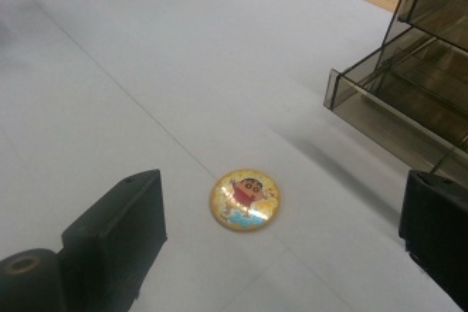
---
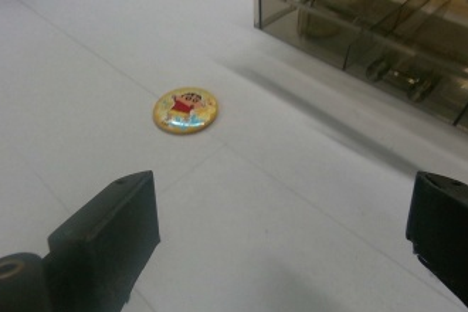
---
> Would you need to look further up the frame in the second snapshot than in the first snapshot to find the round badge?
yes
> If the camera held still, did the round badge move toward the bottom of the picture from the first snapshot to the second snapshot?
no
